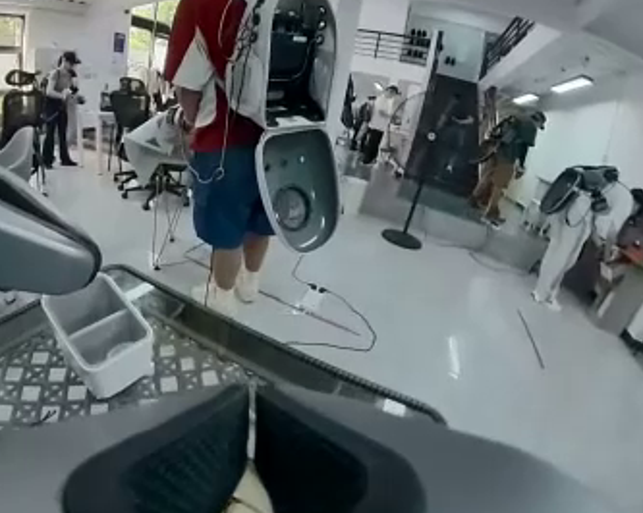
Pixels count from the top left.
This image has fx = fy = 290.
For this image, determine the depth of the tray at (103, 330). Give it in feet. Number only.
Answer:
0.9
What's the straight distance from the tray at (103, 330) over to point (369, 220)? Give it in feet. Number only.
Answer:
10.2
What distance is there between the red shirt at (203, 16) and point (333, 323)? Give it in feet. Number only.
Answer:
4.8
How far off is the red shirt at (203, 16) from whoever took this picture? Give it in feet. Number only.
Answer:
2.1
Which of point (165, 392) or point (333, 323) is the shorter distance from the camera?
Answer:
point (165, 392)
Which has the larger depth value, point (306, 270) or point (369, 220)?
Answer:
point (369, 220)
